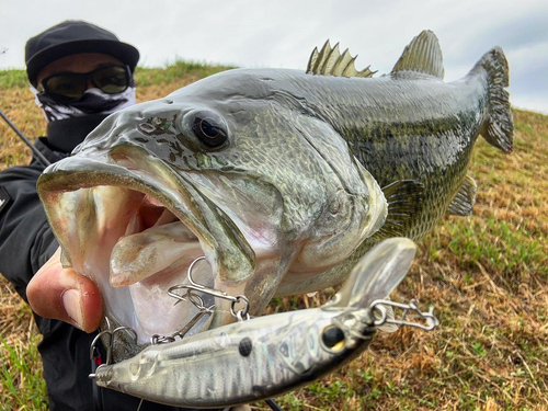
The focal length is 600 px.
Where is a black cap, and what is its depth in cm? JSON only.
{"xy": [75, 44], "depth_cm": 94.9}
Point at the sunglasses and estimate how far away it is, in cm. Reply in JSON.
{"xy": [80, 82], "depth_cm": 96.3}
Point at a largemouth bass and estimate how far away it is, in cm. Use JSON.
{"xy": [269, 180], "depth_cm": 49.8}
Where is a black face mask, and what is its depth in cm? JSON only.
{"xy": [84, 103], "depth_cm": 96.1}
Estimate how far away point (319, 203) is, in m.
0.512
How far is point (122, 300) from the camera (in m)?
0.503
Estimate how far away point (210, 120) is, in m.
0.505
